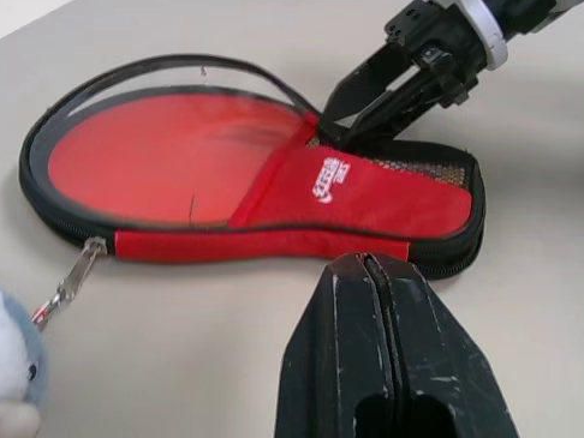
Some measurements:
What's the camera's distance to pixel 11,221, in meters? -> 0.274 meters
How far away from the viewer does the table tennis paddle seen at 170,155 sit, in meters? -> 0.307 meters
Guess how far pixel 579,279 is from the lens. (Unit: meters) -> 0.232 meters
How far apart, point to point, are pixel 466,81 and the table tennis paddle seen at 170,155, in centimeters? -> 18.7 centimeters
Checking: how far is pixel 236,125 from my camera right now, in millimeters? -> 331 millimeters
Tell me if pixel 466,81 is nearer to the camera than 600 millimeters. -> yes
